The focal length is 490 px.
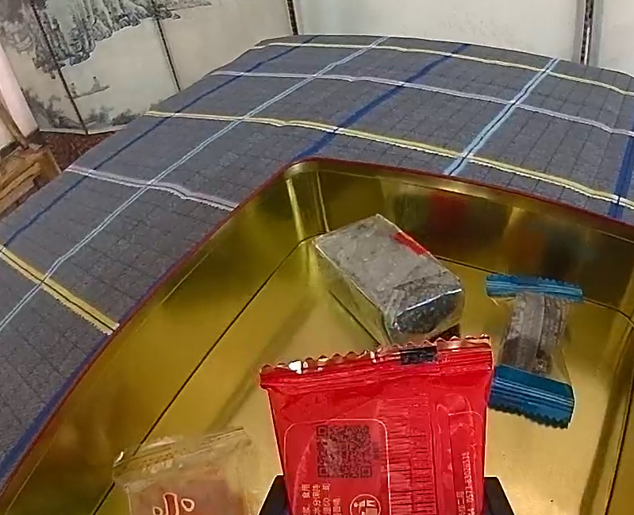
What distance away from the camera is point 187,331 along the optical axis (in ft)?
0.66

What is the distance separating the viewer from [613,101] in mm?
375

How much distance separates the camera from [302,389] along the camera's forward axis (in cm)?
11.5

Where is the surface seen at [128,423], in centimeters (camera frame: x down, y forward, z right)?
(6.2, 17.8, -7.8)

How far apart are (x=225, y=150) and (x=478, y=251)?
0.23 m

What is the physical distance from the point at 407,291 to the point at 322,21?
75.0cm

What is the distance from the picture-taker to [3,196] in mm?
1560

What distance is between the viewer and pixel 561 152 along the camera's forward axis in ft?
1.01

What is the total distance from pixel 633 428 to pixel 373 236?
0.13 metres

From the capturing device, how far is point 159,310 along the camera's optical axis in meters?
0.18

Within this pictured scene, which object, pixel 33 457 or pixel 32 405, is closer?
pixel 33 457

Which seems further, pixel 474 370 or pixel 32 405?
pixel 32 405

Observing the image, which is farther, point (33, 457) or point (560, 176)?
point (560, 176)

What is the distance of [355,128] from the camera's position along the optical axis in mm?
371

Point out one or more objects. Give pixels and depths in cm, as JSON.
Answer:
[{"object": "blue-ended candy", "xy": [533, 341], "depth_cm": 16.6}, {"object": "grey wrapped bar", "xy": [390, 286], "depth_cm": 19.1}]

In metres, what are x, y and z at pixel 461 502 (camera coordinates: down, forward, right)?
(0.051, 0.090, 0.030)

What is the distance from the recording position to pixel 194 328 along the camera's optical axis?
0.20 m

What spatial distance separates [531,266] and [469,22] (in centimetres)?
58.6
